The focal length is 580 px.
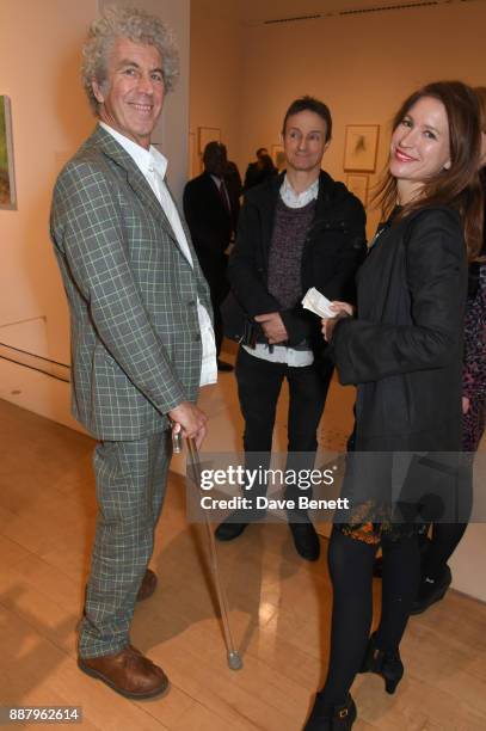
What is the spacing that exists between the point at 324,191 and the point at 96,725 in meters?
1.87

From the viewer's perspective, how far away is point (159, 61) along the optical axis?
1.47m

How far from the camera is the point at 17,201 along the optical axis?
10.6ft

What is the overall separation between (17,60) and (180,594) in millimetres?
2651

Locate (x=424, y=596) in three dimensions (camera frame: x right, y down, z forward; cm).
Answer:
(67, 85, 213)

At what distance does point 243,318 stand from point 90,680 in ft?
4.36

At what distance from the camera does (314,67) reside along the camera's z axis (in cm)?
703

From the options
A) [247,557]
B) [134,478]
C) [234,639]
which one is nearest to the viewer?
[134,478]

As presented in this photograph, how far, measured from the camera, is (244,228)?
7.22 feet

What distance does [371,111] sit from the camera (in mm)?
6727

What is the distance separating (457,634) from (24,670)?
1.47 metres

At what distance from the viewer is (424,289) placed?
1246 mm

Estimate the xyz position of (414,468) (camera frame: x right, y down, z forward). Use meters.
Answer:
(0.42, 0.25, 1.42)

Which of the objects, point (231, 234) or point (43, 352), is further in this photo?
point (231, 234)

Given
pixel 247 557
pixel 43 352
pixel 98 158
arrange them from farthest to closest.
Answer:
pixel 43 352
pixel 247 557
pixel 98 158

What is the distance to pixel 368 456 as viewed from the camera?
1.43 m

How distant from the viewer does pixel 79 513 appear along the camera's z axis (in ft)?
8.65

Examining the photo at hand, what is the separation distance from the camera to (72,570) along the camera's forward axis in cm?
228

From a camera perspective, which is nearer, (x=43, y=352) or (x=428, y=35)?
(x=43, y=352)

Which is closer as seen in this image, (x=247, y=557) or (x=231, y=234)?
(x=247, y=557)

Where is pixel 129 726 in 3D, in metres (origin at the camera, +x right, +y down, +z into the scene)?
(-0.33, 1.04, 1.68)

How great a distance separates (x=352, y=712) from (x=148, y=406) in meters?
1.04

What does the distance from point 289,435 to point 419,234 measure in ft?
4.41
